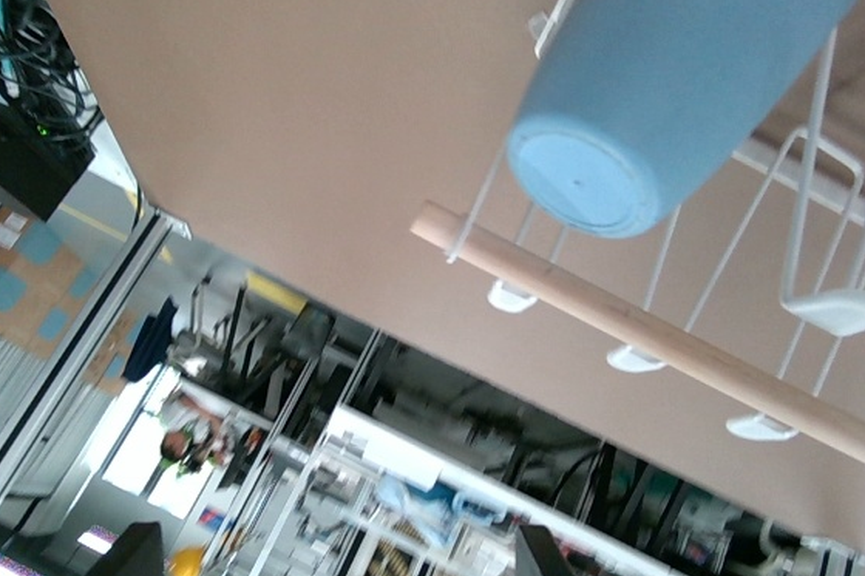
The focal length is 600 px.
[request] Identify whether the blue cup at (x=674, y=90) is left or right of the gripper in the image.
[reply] Right!
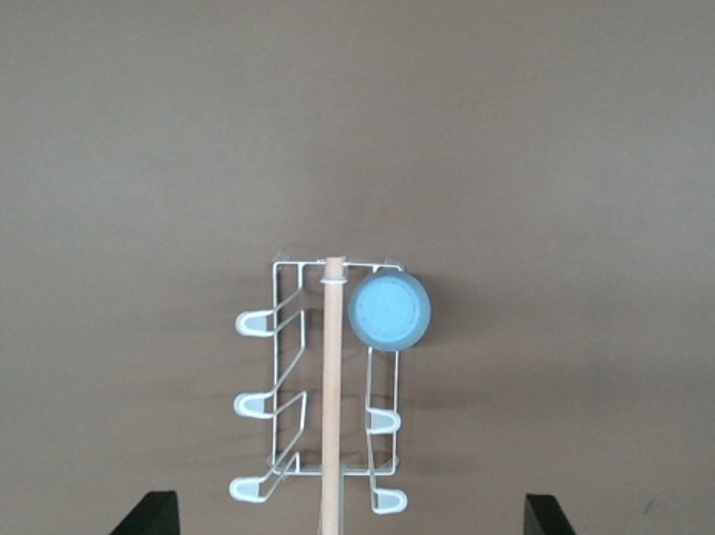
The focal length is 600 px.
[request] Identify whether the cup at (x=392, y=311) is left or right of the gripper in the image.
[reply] Right!
